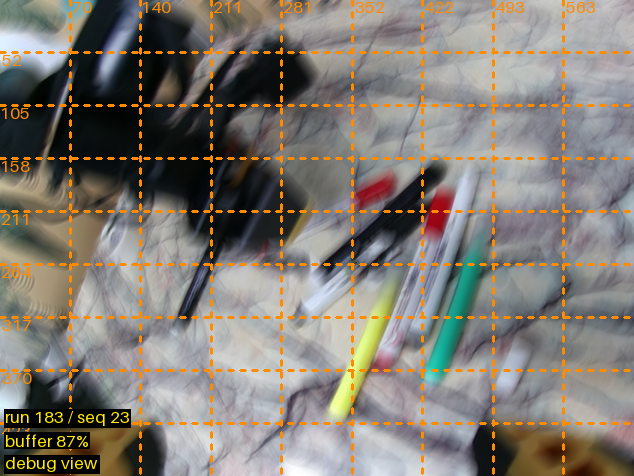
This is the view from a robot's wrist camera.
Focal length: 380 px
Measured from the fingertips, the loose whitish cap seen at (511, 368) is 17.7 cm away.
